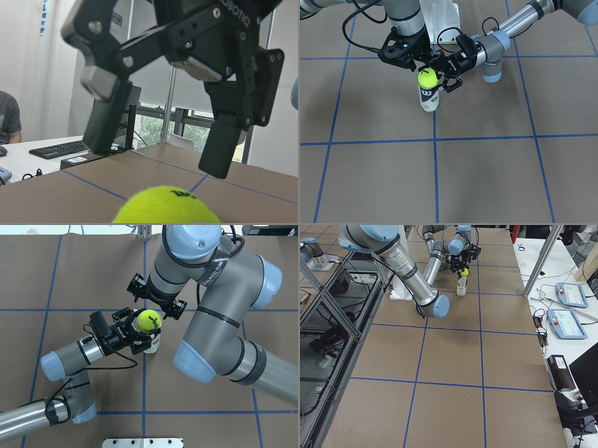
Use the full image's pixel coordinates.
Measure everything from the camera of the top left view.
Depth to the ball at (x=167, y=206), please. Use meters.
0.131
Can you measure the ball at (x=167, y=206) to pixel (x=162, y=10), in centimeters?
11.4
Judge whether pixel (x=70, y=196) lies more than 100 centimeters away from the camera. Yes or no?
no
